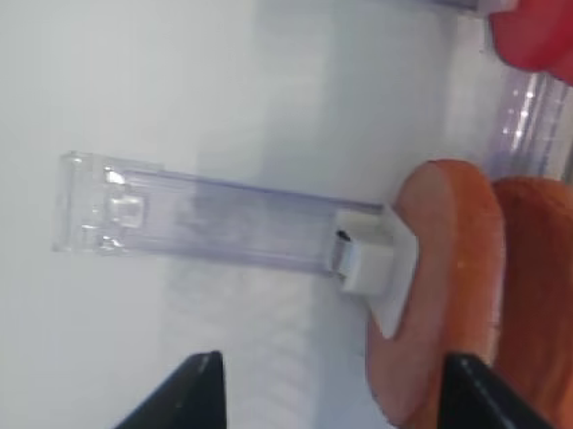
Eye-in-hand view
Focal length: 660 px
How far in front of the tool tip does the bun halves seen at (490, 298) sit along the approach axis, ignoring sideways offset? Approximately 2.6 in
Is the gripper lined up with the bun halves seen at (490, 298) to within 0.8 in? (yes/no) No
